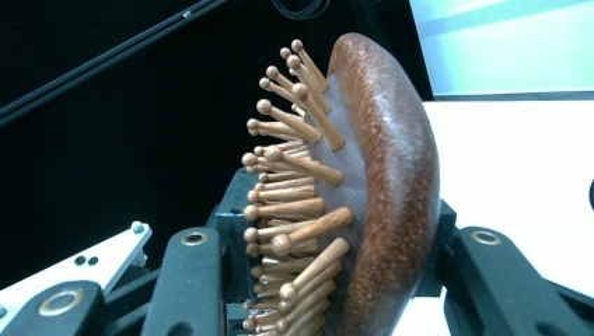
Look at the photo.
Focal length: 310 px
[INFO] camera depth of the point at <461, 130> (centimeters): 46
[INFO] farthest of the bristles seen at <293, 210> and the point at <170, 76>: point at <170, 76>
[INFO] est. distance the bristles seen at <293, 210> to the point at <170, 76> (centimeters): 116
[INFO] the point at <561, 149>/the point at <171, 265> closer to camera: point at <171, 265>
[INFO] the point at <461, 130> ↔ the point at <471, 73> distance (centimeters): 122
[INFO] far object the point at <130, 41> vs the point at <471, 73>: point at <471, 73>
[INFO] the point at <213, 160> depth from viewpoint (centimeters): 124
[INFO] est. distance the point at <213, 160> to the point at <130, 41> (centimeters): 50
